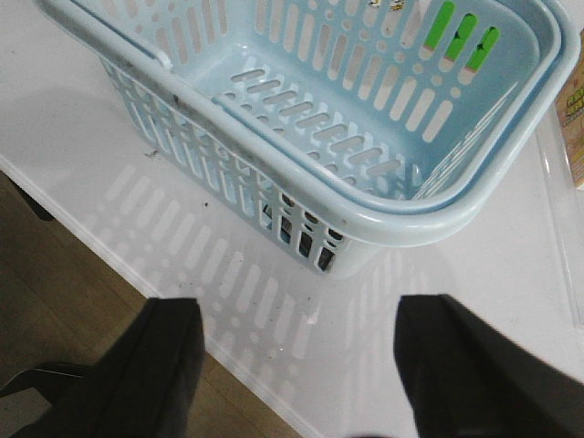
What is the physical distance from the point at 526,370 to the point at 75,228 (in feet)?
1.269

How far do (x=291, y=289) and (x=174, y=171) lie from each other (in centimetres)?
15.7

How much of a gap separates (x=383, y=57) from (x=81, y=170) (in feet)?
0.956

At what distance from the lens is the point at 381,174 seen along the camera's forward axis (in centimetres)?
43.4

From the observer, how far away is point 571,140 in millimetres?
463

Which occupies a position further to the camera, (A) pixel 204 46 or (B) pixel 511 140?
(A) pixel 204 46

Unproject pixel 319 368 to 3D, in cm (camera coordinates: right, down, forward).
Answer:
(2.4, 12.6, 35.7)

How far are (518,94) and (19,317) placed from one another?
1.187 meters

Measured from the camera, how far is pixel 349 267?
352mm

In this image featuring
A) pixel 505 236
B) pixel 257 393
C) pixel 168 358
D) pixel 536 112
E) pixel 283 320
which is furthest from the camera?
pixel 505 236

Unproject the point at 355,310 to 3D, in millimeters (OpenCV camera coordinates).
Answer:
(56, 86, 380)

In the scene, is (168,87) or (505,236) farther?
(505,236)

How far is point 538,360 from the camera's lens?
8.1 cm

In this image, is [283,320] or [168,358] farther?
[283,320]

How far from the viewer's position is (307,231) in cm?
31.7

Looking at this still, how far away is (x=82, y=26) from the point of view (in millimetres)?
253

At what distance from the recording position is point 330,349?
36.4 cm

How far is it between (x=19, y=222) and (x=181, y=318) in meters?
1.304

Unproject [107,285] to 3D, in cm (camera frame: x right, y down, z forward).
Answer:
(-46.2, 19.5, 114.8)

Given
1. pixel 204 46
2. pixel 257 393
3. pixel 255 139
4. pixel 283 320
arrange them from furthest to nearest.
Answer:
pixel 204 46 → pixel 283 320 → pixel 257 393 → pixel 255 139

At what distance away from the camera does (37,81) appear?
0.456 meters

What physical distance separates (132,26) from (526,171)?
39.8 centimetres

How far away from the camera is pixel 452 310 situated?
101mm
